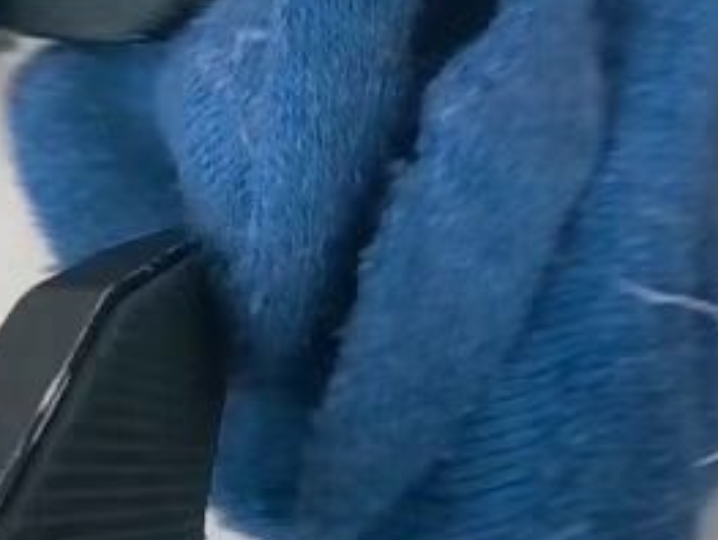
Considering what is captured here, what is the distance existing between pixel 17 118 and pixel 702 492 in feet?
0.296

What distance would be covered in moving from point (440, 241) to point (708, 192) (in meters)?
0.027

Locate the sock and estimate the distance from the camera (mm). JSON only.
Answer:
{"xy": [454, 170], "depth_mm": 87}

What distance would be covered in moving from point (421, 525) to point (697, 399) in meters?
0.027

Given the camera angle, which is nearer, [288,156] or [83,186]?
[288,156]

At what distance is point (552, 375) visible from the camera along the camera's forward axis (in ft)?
0.305

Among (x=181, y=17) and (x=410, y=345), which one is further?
(x=181, y=17)

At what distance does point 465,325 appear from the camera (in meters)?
0.090

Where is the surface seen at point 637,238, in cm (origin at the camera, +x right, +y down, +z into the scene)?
(2.5, -0.3, 9.3)

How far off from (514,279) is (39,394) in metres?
0.039

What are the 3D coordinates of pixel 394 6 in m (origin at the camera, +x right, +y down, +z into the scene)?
(0.003, -0.022, 0.088)

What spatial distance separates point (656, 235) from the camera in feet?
0.306

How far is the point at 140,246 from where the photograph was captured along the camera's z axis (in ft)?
0.281

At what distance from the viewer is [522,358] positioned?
0.308 ft

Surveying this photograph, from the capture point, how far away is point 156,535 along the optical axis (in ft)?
0.265

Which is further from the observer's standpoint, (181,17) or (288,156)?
(181,17)

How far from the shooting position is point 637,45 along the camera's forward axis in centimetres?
9.7

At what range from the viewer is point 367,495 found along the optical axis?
92mm
